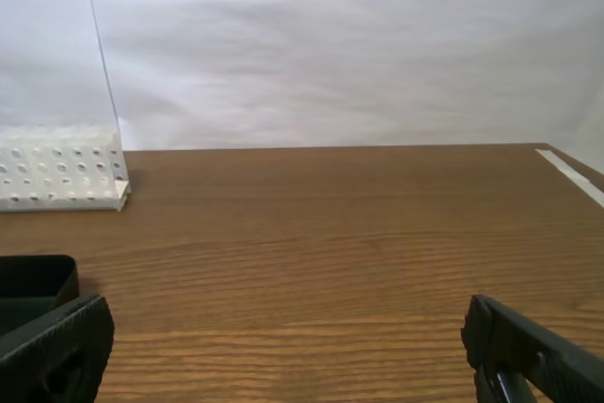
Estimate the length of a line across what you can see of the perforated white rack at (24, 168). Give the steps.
Actual size: about 10.1 cm
Opposite edges: (32, 127), (35, 210)
Apparent size = sqrt((35 - 32)^2 + (210 - 127)^2) = 83 px
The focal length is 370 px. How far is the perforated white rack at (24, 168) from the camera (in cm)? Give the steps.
Depth = focal length * actual size / apparent size = 370 * 10.1 / 83 = 45.0 cm
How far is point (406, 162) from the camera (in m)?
0.602
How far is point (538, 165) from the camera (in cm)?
61.1
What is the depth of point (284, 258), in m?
0.392
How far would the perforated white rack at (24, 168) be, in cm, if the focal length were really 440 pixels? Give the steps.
Depth = focal length * actual size / apparent size = 440 * 10.1 / 83 = 53.5 cm
